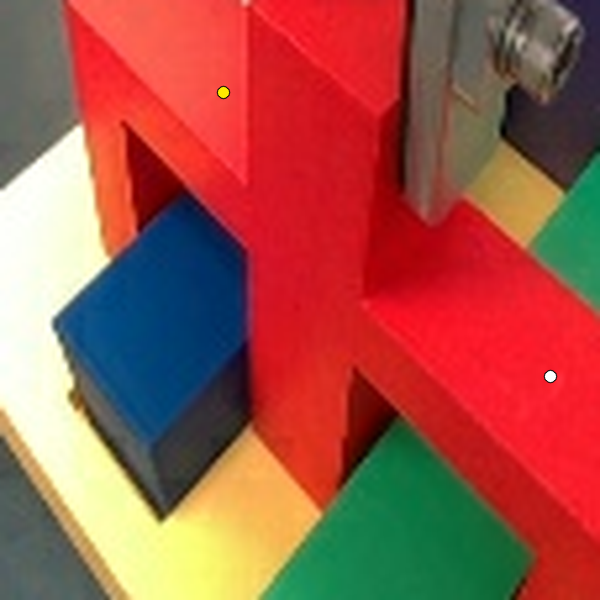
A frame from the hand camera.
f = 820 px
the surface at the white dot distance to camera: 5 inches
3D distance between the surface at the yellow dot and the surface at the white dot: 3 inches
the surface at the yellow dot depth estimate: 7 inches
